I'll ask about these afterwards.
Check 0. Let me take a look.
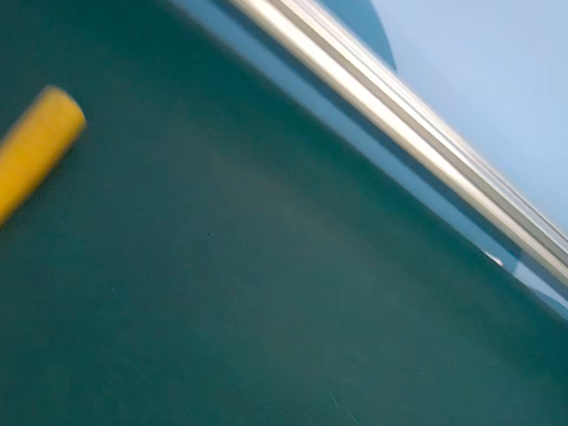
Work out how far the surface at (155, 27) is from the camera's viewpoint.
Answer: approximately 35.4 centimetres
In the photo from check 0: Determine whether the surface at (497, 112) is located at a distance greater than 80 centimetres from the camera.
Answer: no
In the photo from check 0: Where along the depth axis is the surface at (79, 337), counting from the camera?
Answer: approximately 22.6 centimetres
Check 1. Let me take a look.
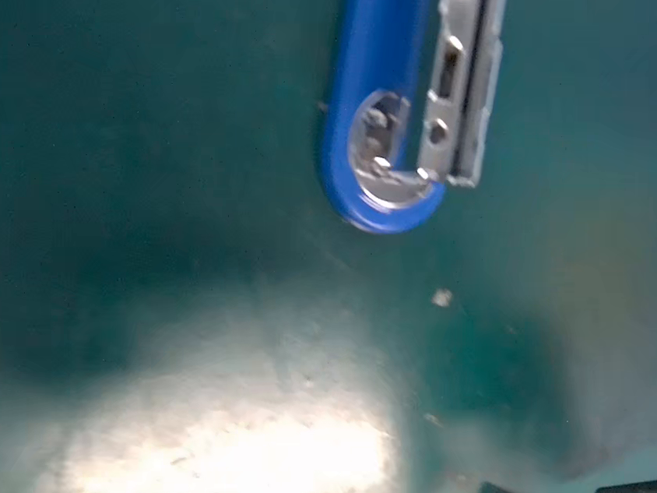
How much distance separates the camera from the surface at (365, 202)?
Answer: approximately 14.0 centimetres
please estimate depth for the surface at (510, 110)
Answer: approximately 16.0 centimetres
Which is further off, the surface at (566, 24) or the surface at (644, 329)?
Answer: the surface at (644, 329)
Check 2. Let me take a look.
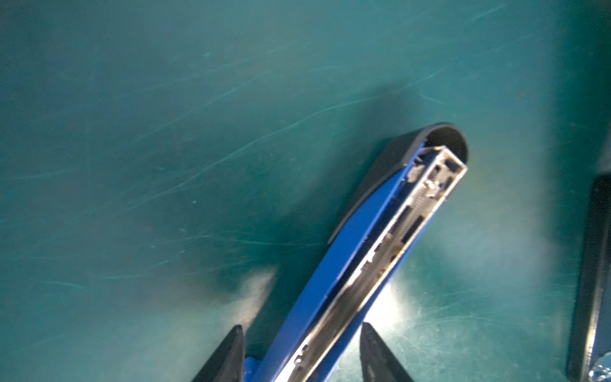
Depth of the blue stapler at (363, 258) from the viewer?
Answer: approximately 8.8 centimetres
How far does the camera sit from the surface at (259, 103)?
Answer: approximately 9.4 centimetres
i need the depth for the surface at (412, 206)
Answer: approximately 8.8 centimetres
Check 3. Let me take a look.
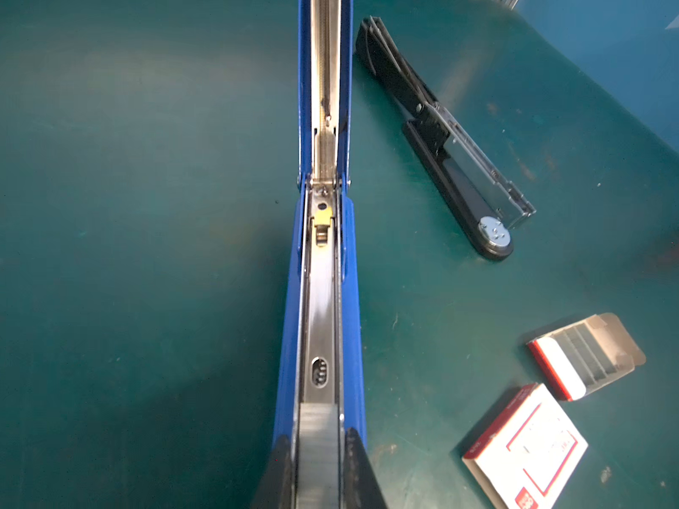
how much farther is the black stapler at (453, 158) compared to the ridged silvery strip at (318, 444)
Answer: approximately 19.0 centimetres
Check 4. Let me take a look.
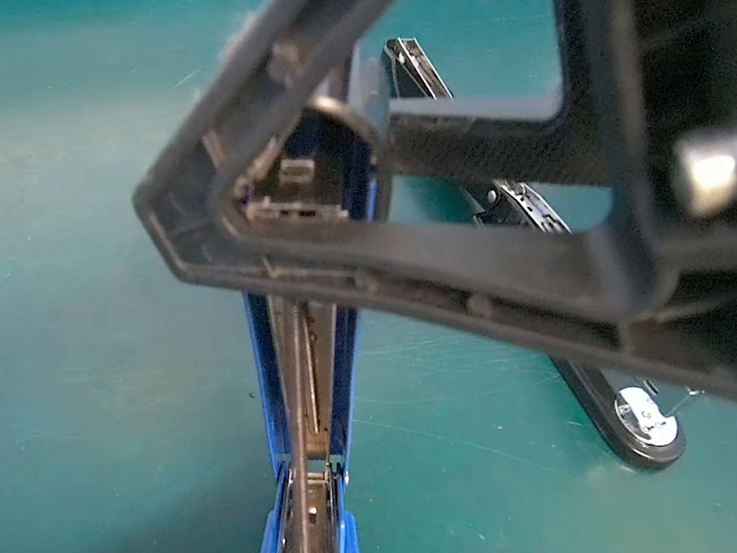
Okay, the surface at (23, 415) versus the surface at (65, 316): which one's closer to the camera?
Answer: the surface at (23, 415)
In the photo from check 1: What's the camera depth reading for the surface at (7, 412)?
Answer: approximately 12.6 centimetres
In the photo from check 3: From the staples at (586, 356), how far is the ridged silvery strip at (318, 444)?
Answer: approximately 22.0 centimetres
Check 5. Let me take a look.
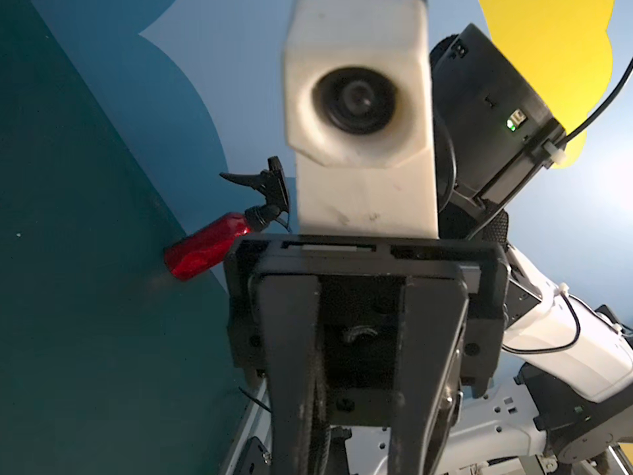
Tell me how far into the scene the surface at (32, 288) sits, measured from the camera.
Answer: approximately 40.4 centimetres
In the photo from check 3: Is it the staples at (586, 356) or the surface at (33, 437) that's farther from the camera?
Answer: the staples at (586, 356)
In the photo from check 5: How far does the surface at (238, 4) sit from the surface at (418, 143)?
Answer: approximately 55.7 centimetres
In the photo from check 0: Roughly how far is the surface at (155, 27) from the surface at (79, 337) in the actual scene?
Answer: approximately 24.6 centimetres
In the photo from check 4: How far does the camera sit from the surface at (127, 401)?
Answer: approximately 20.7 centimetres
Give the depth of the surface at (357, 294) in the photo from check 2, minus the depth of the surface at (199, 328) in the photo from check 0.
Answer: -17.1 centimetres
